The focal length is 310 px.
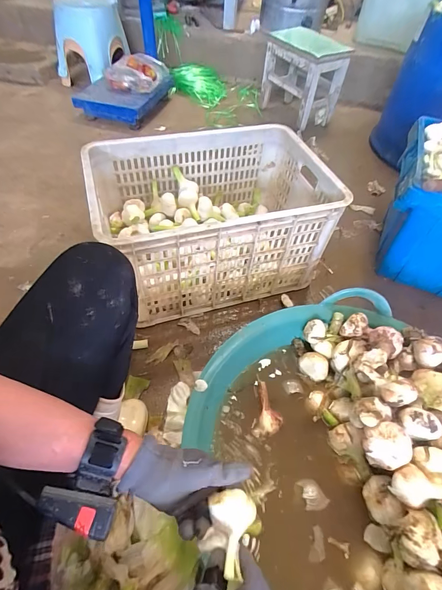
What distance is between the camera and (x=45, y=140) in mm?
1281

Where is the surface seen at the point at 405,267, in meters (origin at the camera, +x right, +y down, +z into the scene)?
(0.511, -0.077, 0.859)

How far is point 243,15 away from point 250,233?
144.7 cm

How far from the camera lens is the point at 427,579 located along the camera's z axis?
14.48 inches

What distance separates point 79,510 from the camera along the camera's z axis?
0.913ft

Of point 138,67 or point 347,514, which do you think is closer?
point 347,514

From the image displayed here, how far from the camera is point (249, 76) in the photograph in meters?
1.601

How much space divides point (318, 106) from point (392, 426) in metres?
1.435

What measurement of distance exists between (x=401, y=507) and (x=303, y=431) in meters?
0.163

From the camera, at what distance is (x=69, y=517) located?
276 millimetres

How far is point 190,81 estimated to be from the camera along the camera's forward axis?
1.444 metres

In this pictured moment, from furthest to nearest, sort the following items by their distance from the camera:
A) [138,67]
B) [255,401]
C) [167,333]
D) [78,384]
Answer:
[138,67] → [167,333] → [255,401] → [78,384]

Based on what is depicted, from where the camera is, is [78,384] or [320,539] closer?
[78,384]

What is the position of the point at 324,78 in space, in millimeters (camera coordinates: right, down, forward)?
(426, -891, 1282)

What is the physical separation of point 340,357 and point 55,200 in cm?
103.0

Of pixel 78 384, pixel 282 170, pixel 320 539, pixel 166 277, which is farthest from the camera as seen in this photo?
pixel 282 170

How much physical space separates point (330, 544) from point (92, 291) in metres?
0.480

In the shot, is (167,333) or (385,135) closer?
(167,333)

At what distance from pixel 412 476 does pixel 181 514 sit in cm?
30.5

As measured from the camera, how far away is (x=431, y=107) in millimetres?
1147

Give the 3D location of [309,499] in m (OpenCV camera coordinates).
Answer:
(0.135, 0.315, 0.477)

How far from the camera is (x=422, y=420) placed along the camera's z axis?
0.436m

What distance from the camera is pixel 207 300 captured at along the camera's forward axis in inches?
30.51
